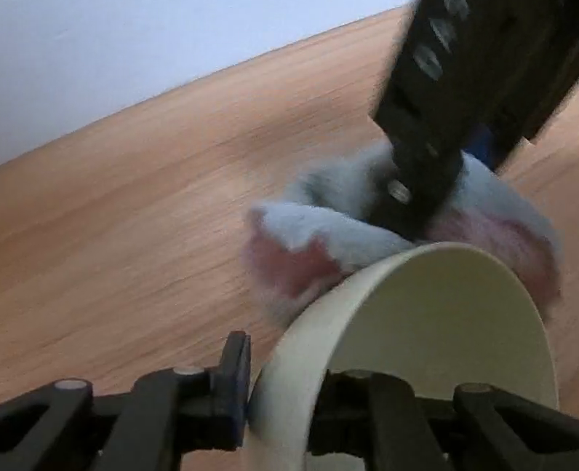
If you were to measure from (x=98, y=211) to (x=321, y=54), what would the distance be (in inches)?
8.22

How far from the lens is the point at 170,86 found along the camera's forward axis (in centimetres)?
39.8

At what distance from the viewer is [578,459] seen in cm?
6.5

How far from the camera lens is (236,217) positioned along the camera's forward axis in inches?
11.48

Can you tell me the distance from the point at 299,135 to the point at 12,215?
19.3 cm

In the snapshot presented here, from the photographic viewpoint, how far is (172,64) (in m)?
0.39

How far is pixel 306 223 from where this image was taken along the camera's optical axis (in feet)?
0.54

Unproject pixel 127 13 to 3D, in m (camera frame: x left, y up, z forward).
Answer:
(0.113, 0.154, 0.345)

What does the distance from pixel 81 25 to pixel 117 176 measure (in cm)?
11.1

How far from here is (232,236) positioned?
282mm

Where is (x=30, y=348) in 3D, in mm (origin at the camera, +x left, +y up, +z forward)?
(128, -58, 246)

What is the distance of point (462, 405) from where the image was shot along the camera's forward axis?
91 mm

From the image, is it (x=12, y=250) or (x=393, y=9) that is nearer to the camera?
(x=12, y=250)

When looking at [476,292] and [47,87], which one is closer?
[476,292]

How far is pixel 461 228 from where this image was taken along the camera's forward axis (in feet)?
0.53

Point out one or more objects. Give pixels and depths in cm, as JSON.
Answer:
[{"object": "wooden table", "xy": [100, 242], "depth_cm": 29.3}]

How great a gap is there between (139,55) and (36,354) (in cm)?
22.9

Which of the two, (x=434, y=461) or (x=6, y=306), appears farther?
(x=6, y=306)
